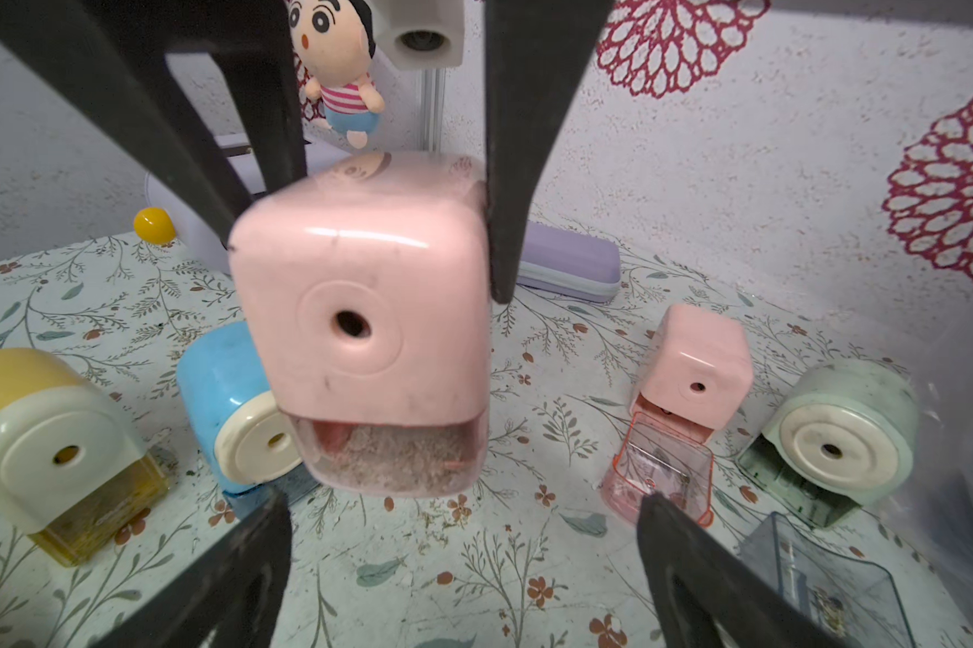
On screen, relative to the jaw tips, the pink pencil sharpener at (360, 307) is higher.
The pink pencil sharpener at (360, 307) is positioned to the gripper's left.
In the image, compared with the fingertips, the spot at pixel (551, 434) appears higher.
